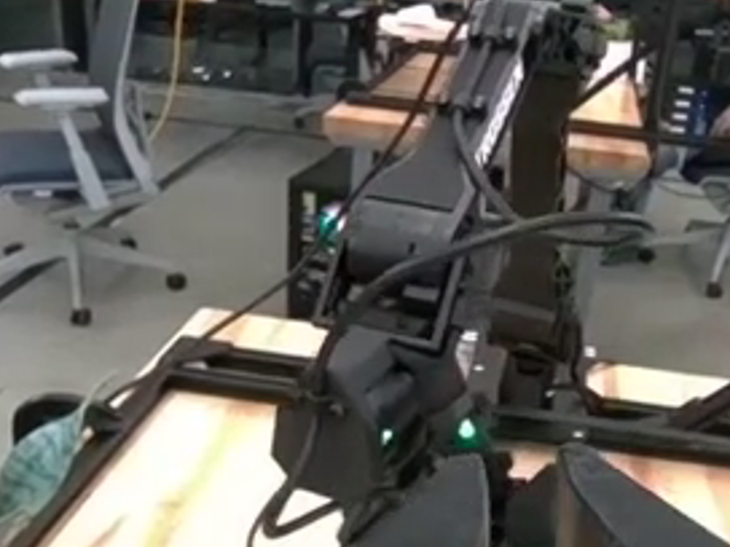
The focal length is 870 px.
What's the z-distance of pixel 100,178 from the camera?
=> 277 cm
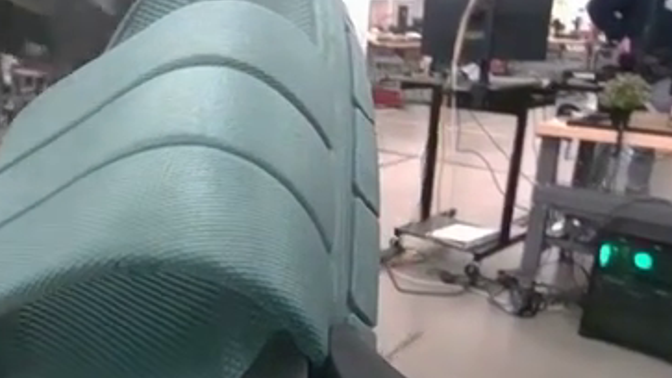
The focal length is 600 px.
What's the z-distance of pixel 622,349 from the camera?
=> 258 cm
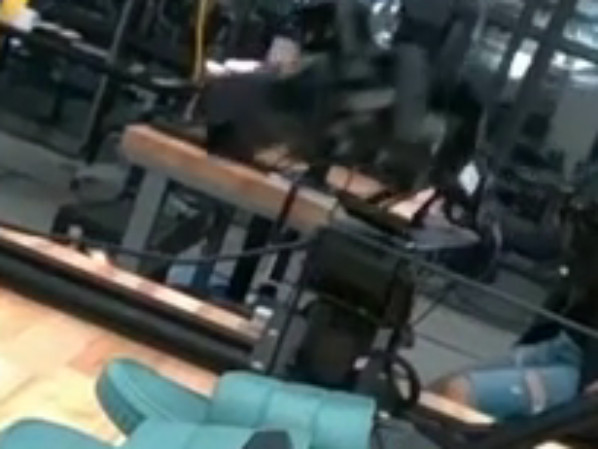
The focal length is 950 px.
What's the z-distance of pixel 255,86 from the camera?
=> 62 cm
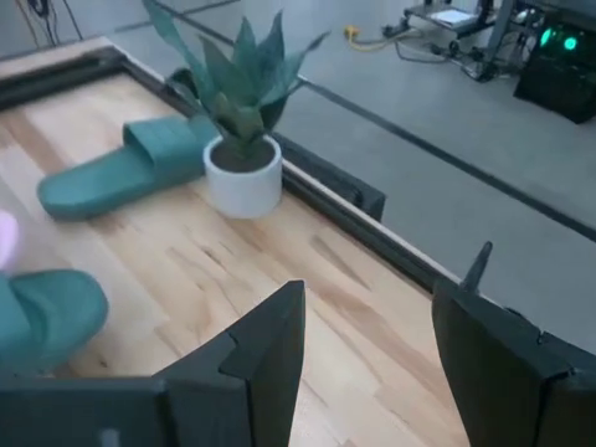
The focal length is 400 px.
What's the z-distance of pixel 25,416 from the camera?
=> 4 cm
